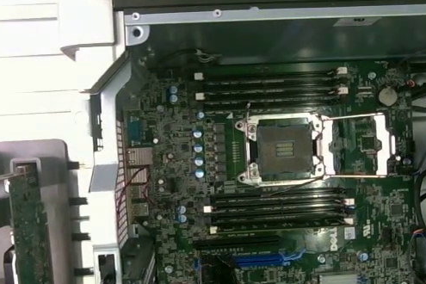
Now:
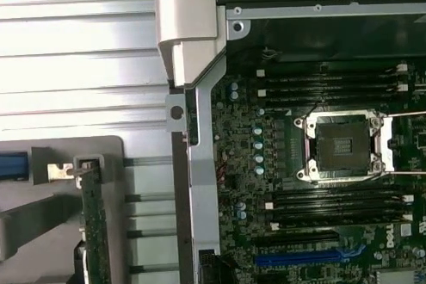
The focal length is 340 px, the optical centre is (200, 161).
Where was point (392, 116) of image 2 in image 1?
[333, 119]
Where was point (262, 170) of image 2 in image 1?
[201, 174]
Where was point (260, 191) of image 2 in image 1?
[201, 194]
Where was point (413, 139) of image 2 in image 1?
[356, 142]
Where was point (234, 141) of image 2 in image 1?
[175, 144]
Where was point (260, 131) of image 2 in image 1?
[200, 134]
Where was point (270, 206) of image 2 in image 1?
[209, 210]
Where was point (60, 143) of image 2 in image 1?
[4, 146]
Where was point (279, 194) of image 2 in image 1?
[220, 198]
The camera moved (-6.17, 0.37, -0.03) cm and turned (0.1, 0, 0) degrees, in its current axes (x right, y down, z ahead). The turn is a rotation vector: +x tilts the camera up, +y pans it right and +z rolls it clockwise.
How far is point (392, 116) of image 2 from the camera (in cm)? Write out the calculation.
Same point in image 1: (333, 119)
Lens distortion: small
With the camera's turn undone = (333, 119) rotated by (-0.1, 0, 0) degrees = (333, 120)
Shift in x = 333 - 392 = -59 px
Pixels from centre = 333 - 200 = 133 px
Depth = (focal length · move right - pixels from centre · move ahead) / shift = (340 · (-6.17) - 133 · (-0.03)) / (-59) = (-2097.8 - (-3.99)) / (-59) = -2093.81 / (-59) = 35.5 cm
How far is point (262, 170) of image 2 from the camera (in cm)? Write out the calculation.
Same point in image 1: (201, 174)
Lens distortion: small
With the camera's turn undone = (201, 174) rotated by (-0.1, 0, 0) degrees = (201, 175)
Shift in x = 201 - 262 = -61 px
Pixels from centre = 201 - 200 = 1 px
Depth = (focal length · move right - pixels from centre · move ahead) / shift = (340 · (-6.17) - 1 · (-0.03)) / (-61) = (-2097.8 - (-0.03)) / (-61) = -2097.77 / (-61) = 34.4 cm
